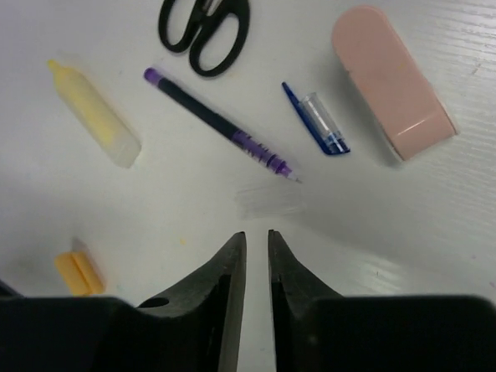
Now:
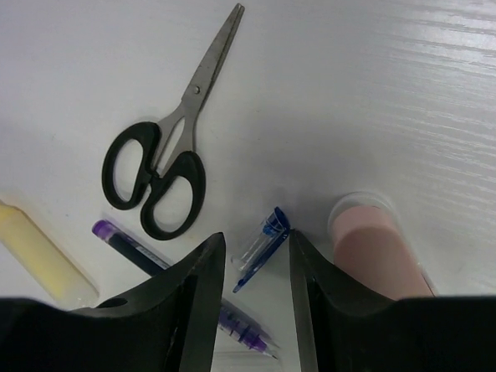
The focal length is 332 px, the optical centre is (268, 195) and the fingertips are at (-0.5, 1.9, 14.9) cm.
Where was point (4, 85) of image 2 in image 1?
out of view
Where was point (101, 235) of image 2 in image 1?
[151, 79]
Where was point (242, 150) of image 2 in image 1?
out of view
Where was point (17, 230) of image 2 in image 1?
[75, 85]
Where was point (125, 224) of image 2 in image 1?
[172, 72]
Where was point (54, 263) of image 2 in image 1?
[105, 114]
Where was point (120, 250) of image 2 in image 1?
[167, 91]
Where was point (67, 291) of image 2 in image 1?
[114, 139]
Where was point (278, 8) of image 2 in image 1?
out of view
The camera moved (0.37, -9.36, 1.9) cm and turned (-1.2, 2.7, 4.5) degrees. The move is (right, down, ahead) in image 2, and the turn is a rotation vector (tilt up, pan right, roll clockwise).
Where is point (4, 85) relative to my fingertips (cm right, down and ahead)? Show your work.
Same point in image 1: out of view, so can't triangulate
Estimated depth ≈ 19.3 cm
Right of the camera ≈ -15.6 cm
Down from the camera ≈ -6.5 cm
From the fingertips = (right, down, depth) - fingertips = (-15.6, -6.5, 19.3) - (-0.5, 1.9, 14.9) = (-15.1, -8.4, 4.4) cm
Between the fingers? no
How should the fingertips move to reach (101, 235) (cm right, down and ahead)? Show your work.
Same point in image 1: (151, 79)
Lens distortion: small
Without the rotation = (151, 79) rotated by (1.2, -2.7, -4.5) degrees = (123, 79)
Parallax in y = 79 - 235 = -156 px
Pixels from centre = 79 - 195 = -116 px
Depth = (focal length * move down - pixels from centre * move ahead) / parallax = (332 * (-9.36) - (-116) * 1.9) / (-156) = (-3107.52 - (-220.4)) / (-156) = -2887.12 / (-156) = 18.5 cm
Right of the camera = (x - centre x) * depth / focal length = (101 - 268) * 18.5 / 332 = -9.3 cm
Down from the camera = (y - centre y) * depth / focal length = (235 - 195) * 18.5 / 332 = 2.2 cm
From the fingertips = (right, down, depth) - fingertips = (-9.3, 2.2, 18.5) - (-0.5, 1.9, 14.9) = (-8.8, 0.3, 3.6) cm
Between the fingers? no
